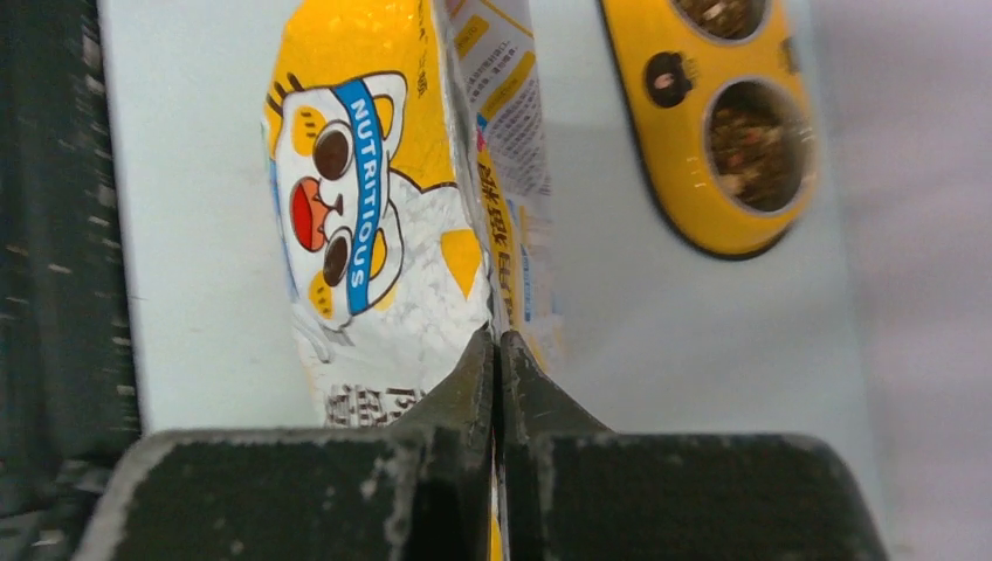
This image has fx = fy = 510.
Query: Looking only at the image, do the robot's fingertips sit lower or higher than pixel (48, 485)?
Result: Higher
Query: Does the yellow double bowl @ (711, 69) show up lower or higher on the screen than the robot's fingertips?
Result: Higher
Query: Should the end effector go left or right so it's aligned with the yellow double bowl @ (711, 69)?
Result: Right
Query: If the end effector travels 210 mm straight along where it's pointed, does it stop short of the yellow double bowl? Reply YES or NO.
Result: YES
